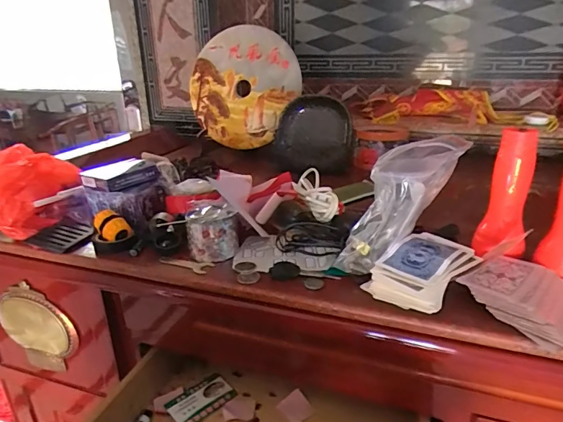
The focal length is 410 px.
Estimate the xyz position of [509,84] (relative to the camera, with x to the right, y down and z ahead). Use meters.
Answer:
(0.541, -0.300, 0.966)

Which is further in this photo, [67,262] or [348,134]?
[348,134]

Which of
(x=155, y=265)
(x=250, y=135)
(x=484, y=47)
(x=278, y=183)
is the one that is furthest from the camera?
(x=484, y=47)

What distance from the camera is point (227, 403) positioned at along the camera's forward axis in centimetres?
56.6

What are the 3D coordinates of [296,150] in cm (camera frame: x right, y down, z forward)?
(2.8, -11.5, 78.0)

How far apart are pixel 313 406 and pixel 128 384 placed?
24.8cm

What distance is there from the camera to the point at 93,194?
0.539m

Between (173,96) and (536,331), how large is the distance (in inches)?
38.09

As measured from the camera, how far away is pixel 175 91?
105.8 centimetres

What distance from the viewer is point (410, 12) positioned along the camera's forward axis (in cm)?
96.0

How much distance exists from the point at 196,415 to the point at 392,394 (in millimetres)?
262

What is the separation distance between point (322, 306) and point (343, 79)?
820 millimetres

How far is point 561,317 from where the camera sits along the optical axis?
13.97 inches

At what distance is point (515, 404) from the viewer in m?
0.394

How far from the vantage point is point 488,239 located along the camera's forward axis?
464mm

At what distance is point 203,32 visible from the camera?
0.939 m

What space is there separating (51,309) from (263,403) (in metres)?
0.322

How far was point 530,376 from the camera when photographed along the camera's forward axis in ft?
1.220

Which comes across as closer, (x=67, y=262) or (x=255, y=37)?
(x=67, y=262)

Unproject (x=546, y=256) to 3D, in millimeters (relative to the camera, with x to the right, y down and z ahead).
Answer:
(276, 48, 425)

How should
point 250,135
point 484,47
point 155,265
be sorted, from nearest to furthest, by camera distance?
point 155,265 < point 250,135 < point 484,47

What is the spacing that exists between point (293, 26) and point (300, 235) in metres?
0.747
